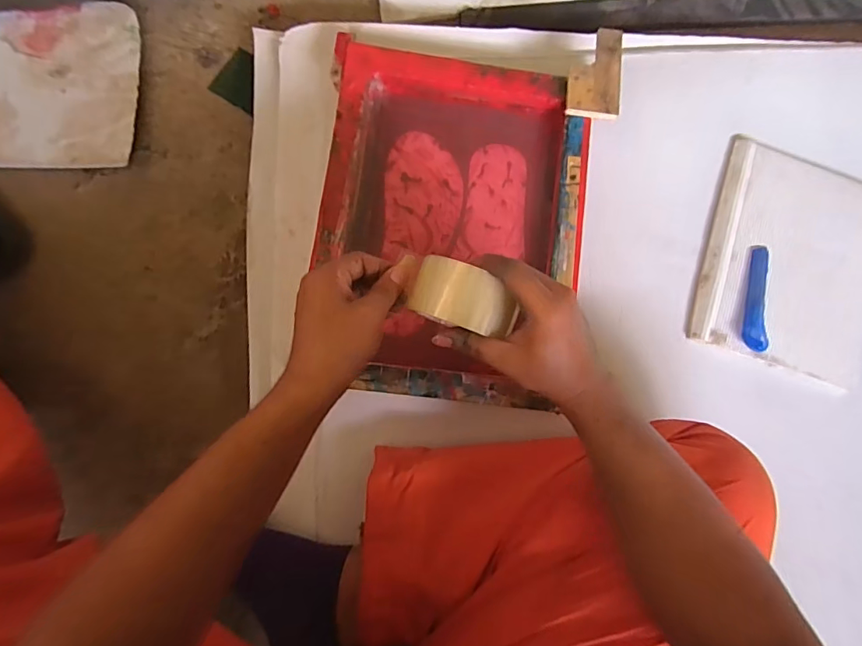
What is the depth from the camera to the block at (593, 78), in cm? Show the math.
Edge pixels: (600, 29), (596, 119)
True size across the line of sight ≈ 11.3 cm
Size in pixels = √((600 − 596)² + (119 − 29)²) = 90 px
Focal length ≈ 500 px
Depth = focal length × true size ÷ size in pixels = 500 × 11.3 ÷ 90 = 62.8 cm
